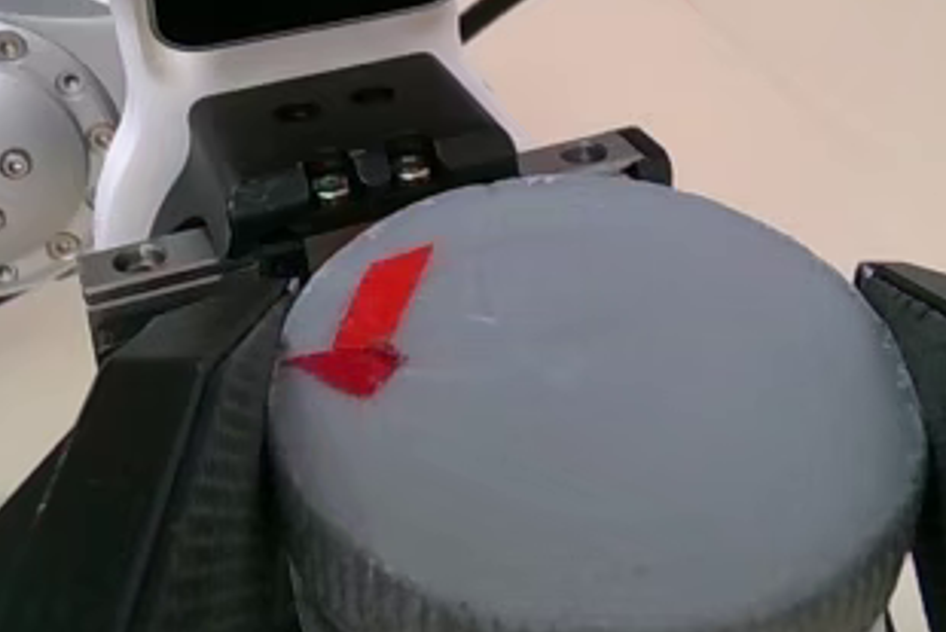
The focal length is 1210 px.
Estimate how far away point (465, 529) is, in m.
0.076
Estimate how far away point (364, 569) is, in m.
0.075
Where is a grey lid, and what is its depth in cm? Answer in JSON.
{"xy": [617, 502], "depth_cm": 7.8}
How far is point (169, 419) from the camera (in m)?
0.071
